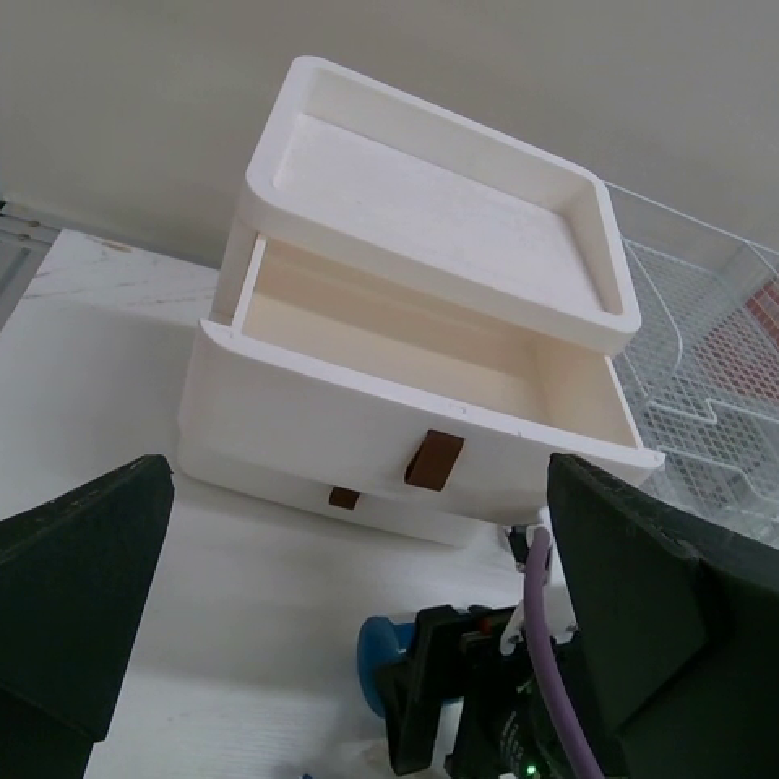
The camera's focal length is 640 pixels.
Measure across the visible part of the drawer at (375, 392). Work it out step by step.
Actual size ≈ 25.2 cm
Endpoints: (198, 331), (638, 483)
Apparent size = √((638 − 198)² + (483 − 331)²) = 466 px
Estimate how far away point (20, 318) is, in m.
0.565
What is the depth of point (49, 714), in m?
0.095
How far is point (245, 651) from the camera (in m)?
0.432
